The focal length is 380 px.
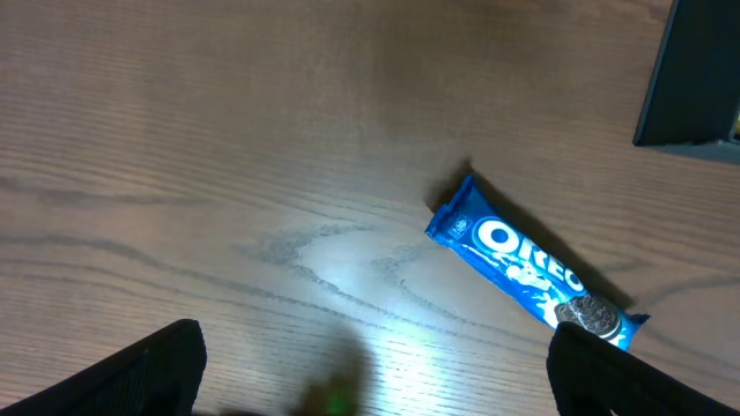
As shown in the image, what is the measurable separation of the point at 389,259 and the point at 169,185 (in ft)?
0.640

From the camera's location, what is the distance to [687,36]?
0.254 meters

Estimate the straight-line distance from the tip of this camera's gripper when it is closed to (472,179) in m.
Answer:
0.209

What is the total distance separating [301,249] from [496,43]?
224 mm

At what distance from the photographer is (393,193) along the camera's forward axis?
30.4 cm

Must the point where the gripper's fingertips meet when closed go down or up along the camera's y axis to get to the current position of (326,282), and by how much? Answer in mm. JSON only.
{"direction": "down", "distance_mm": 29}

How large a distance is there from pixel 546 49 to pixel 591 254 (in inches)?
6.51

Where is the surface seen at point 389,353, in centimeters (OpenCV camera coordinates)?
(1.4, 12.5, 32.3)

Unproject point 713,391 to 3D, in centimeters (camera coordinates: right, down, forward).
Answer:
(28.3, 15.2, 31.0)

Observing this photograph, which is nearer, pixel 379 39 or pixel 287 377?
pixel 379 39

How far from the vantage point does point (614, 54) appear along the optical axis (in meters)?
0.280

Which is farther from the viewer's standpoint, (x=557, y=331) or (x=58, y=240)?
(x=58, y=240)

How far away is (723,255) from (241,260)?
39.0cm

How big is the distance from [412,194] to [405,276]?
6.9 centimetres

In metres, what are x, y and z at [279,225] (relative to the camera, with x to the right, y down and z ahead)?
(-0.078, 0.015, 0.314)

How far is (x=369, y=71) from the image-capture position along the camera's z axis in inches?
11.52

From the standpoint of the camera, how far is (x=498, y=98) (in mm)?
289

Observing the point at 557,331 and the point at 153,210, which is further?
the point at 153,210

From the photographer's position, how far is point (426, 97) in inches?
11.53

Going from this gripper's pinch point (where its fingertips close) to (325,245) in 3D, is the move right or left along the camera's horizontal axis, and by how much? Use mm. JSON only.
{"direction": "left", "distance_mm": 38}

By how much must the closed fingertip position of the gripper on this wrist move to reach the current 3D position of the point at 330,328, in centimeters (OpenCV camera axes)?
(-3.6, 7.0, 22.8)

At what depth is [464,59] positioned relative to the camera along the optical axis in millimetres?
287

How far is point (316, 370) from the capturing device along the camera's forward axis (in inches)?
12.99

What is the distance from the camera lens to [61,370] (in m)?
0.346

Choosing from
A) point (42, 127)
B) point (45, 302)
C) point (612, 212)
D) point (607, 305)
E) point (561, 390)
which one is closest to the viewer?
point (561, 390)

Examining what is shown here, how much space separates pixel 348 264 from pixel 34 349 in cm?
30.7

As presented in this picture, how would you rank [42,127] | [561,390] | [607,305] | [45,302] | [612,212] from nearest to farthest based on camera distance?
[561,390] → [607,305] → [612,212] → [42,127] → [45,302]
